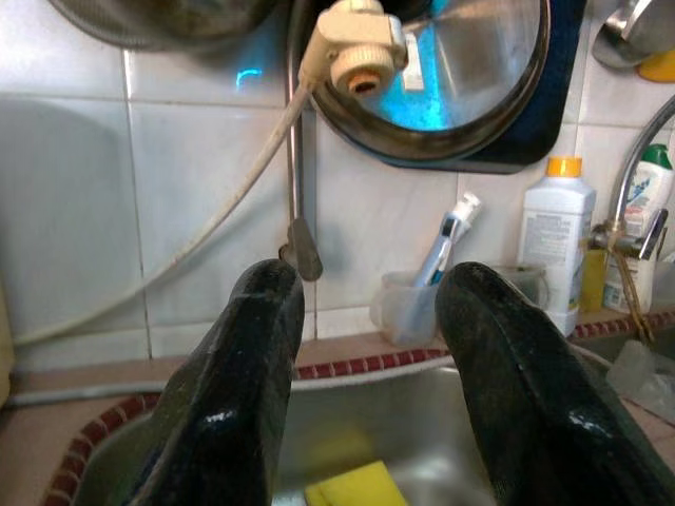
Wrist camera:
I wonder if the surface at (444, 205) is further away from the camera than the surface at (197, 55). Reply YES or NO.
YES
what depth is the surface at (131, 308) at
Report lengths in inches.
Estimated at 17.9 in.
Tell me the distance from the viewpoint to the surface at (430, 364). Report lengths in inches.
18.9 in or so.
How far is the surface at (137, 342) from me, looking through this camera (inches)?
I'd estimate 18.3 in.
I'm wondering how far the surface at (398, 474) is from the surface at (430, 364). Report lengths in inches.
Around 5.4 in, point to point.
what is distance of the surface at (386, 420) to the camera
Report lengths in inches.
Looks like 18.9 in.
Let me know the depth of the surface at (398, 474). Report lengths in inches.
The camera is 19.3 in from the surface at (398, 474).
